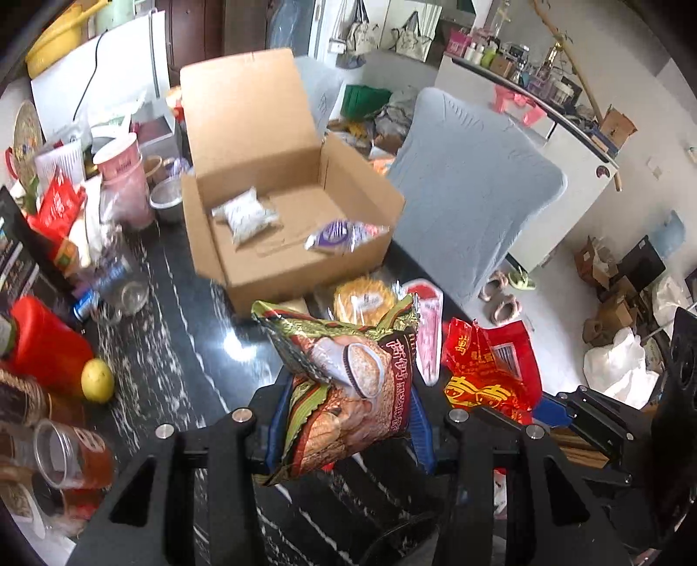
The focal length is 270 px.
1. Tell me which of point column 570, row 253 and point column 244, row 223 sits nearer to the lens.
point column 244, row 223
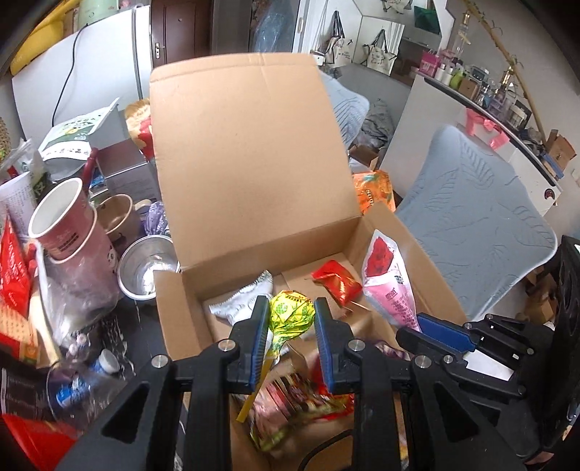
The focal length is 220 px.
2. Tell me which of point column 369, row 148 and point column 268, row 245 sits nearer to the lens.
point column 268, row 245
